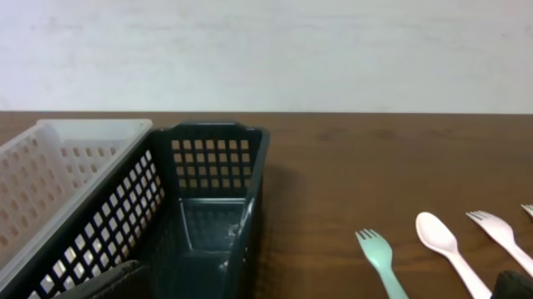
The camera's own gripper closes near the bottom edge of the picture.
[request] Would a move to the left bring the gripper in line with the white plastic fork at (493,224)? Answer yes or no.
[reply] no
[request] Which direction and how far sideways to align the fingertips with the white perforated basket at (29,181)?
[reply] left: 27.9 cm
[request] Should you shift left or right to be lined up with the black basket at (169,214)?
[reply] left
